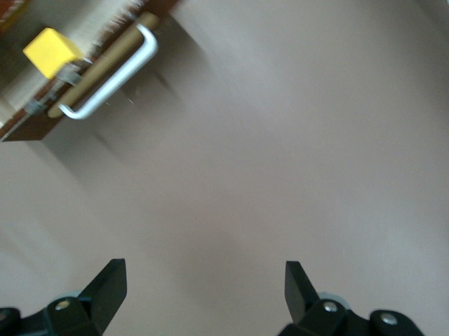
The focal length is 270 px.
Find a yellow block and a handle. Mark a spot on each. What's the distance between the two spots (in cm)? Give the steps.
Yellow block: pixel (50, 50), depth ≈ 35.8 cm
Handle: pixel (145, 52), depth ≈ 37.5 cm
Offset in the image plane ≈ 12.2 cm
Depth offset = 37.5 − 35.8 = 1.7 cm
Total distance = √(offset in the image plane² + depth offset²) = √(12.2² + 1.7²) = 12.3 cm
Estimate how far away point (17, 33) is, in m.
0.396
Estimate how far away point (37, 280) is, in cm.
57.6
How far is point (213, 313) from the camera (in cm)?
56.6
